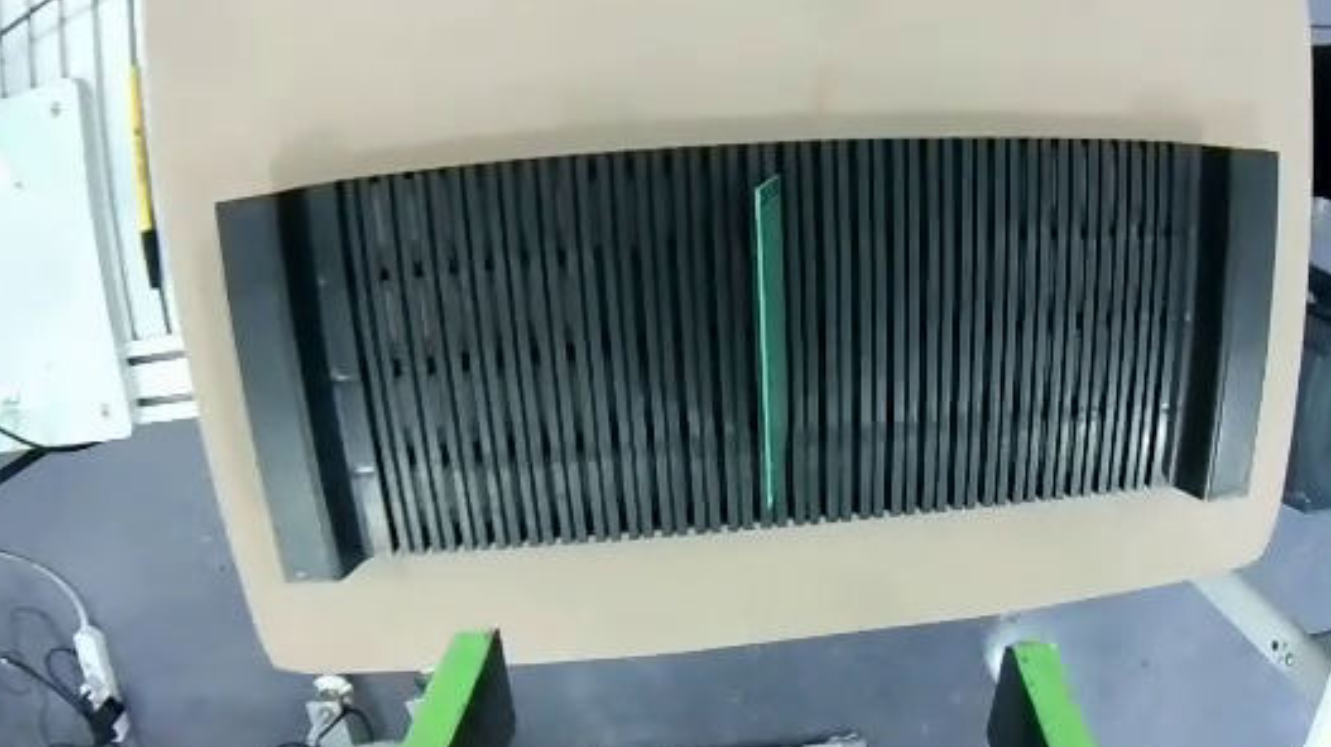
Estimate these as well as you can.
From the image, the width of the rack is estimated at 17.9 cm.
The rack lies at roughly 38.7 cm from the camera.
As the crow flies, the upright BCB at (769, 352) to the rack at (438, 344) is 14.7 cm.
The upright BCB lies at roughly 39.2 cm from the camera.
